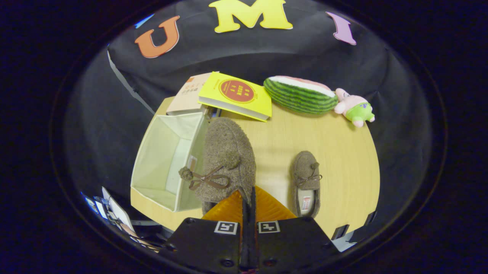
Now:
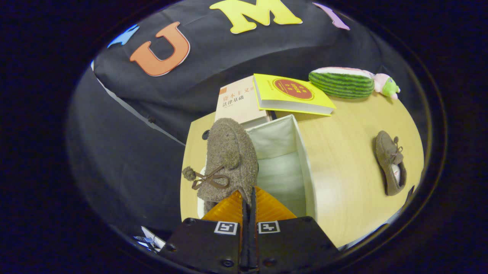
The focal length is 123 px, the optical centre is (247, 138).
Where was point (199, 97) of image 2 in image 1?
[175, 80]
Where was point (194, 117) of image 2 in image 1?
[167, 95]
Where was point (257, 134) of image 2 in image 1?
[181, 120]
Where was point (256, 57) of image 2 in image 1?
[228, 56]
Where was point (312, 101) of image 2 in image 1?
[245, 105]
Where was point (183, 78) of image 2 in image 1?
[167, 63]
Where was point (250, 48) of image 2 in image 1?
[226, 47]
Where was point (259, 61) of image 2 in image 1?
[230, 59]
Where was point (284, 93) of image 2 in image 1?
[222, 93]
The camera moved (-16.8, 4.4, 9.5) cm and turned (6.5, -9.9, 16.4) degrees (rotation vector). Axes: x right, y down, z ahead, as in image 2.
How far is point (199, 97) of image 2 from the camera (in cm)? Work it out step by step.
In image 1: (175, 80)
Lens distortion: too large to triangulate
Depth by eye ≈ 59.9 cm
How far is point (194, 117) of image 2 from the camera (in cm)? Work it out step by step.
In image 1: (167, 95)
Lens distortion: too large to triangulate
Depth by eye ≈ 72.0 cm
